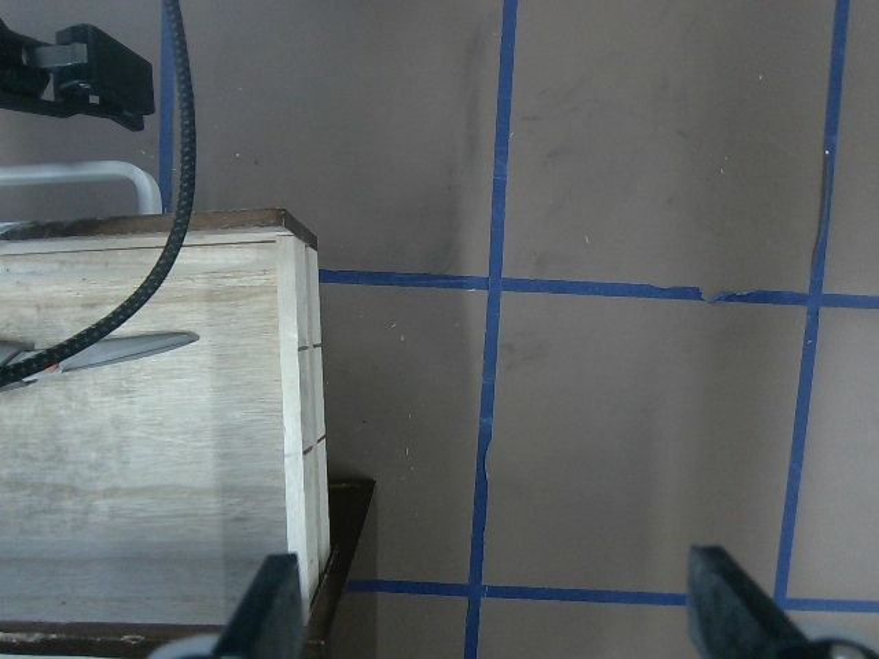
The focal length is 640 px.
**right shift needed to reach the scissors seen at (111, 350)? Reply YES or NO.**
NO

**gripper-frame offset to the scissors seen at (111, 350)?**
left: 0.199 m, up: 0.027 m, forward: 0.198 m

